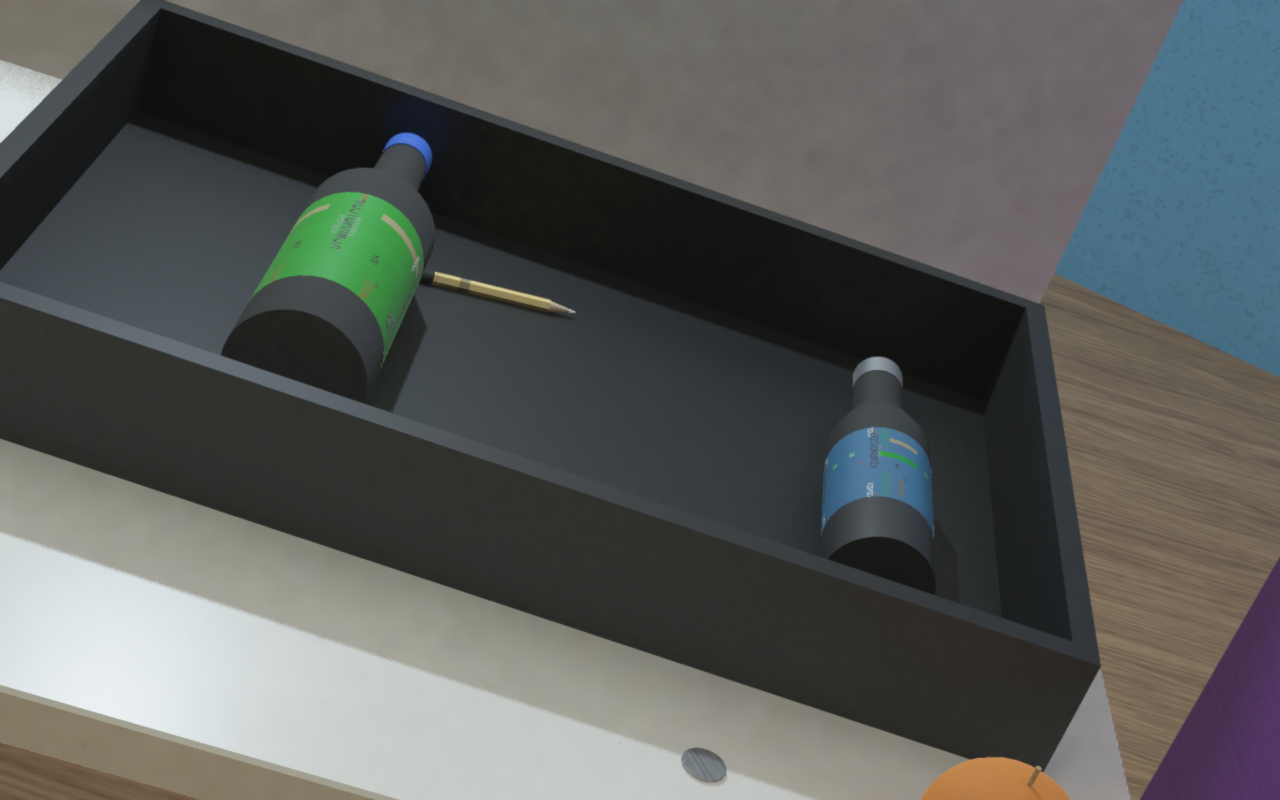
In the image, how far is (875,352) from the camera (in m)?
1.39

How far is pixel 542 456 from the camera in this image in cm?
116.6

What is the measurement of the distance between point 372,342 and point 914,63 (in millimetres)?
534

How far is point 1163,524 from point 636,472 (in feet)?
5.55

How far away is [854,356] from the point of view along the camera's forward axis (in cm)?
139.3

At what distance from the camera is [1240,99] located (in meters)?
3.14

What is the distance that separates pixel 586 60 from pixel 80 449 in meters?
0.57

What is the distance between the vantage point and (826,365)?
1.37 metres

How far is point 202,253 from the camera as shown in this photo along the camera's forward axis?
123.4 cm

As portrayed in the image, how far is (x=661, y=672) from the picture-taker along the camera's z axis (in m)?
1.04

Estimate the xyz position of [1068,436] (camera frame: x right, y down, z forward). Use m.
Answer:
(0.571, 0.049, 2.861)

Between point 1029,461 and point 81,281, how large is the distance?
0.54m

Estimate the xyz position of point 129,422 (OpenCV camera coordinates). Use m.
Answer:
(-0.241, 0.011, 1.016)

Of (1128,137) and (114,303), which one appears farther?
(1128,137)

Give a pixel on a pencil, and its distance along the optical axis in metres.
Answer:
(492, 292), 1.296 metres

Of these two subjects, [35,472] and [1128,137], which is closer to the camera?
[35,472]

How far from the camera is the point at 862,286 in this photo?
53.91 inches

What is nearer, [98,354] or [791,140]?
[98,354]
